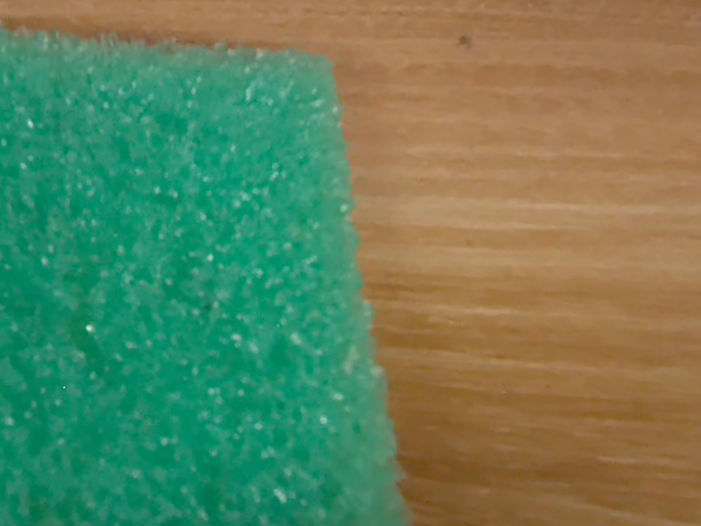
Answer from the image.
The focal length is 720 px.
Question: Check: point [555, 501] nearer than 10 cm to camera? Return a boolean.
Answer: False

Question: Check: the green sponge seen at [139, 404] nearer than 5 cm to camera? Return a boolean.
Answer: False

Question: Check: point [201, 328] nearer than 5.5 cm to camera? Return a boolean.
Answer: False

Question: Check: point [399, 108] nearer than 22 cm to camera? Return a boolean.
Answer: True

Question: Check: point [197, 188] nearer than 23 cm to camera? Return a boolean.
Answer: True

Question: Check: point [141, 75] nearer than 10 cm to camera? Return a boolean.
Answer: False

